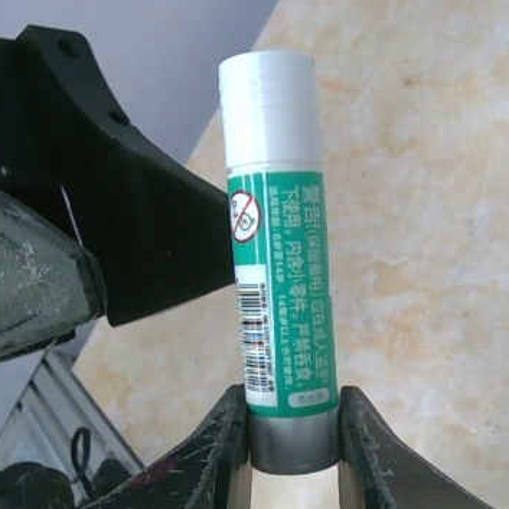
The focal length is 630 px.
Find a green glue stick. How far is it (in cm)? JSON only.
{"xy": [267, 78], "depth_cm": 11.5}
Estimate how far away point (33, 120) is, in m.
0.198
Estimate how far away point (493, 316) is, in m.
0.386
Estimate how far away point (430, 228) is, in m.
0.439
